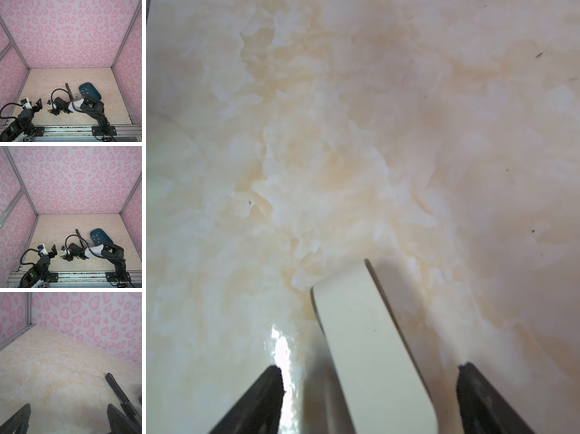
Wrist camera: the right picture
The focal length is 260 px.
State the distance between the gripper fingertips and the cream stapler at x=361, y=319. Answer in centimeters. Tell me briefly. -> That's about 2.6cm.
